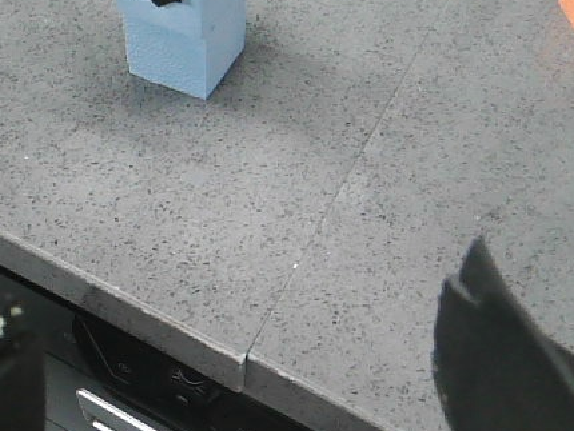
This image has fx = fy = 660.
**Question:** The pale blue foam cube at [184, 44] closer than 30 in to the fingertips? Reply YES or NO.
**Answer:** YES

